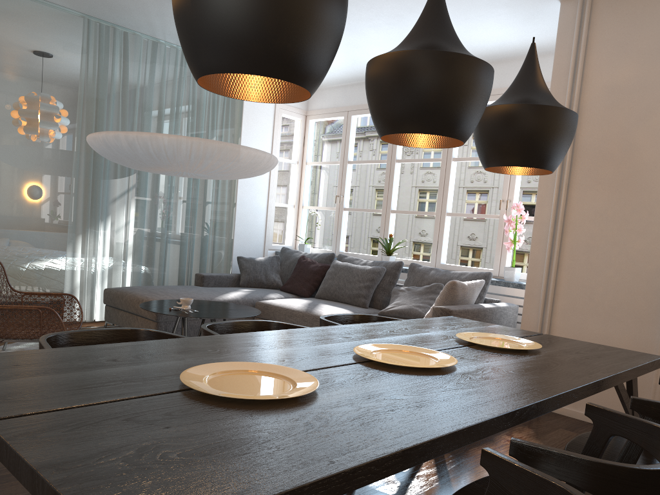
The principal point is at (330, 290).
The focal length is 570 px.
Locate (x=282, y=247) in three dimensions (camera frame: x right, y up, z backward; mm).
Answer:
(-533, 479, -6417)

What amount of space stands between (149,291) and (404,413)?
162 inches

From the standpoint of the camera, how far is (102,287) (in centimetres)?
540

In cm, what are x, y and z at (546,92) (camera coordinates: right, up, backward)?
(86, 79, -226)

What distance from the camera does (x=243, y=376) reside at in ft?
5.06

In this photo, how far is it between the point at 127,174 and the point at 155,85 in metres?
0.91

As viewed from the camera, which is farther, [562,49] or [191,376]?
[562,49]

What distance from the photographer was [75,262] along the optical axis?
5.19 m

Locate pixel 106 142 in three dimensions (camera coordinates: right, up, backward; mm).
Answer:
(-1564, 1034, -3992)

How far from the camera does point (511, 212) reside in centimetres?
512

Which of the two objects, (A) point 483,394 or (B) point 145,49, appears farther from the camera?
(B) point 145,49

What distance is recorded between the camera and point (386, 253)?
231 inches

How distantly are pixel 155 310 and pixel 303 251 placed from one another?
306 cm

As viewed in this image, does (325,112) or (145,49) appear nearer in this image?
(145,49)

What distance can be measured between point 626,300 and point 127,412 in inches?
131

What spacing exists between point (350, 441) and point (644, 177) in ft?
10.5

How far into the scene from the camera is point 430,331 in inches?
103

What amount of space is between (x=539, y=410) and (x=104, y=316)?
4.74 metres

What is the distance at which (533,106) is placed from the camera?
2157mm

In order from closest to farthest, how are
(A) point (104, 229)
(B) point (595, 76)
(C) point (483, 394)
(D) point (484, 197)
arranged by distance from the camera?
(C) point (483, 394), (B) point (595, 76), (A) point (104, 229), (D) point (484, 197)

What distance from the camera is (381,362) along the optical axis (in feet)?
6.15

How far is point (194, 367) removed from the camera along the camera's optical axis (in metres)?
1.54

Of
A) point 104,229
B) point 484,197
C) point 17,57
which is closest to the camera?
point 17,57
